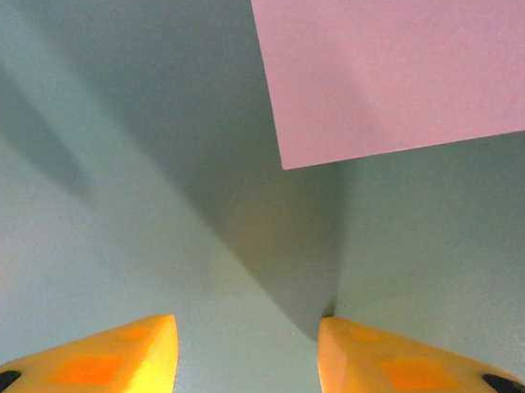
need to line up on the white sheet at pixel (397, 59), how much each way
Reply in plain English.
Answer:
You point straight at the white sheet at pixel (397, 59) after moving 23 mm to the right and 66 mm up.
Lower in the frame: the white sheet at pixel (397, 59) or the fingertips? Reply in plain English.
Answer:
The fingertips are lower in the frame.
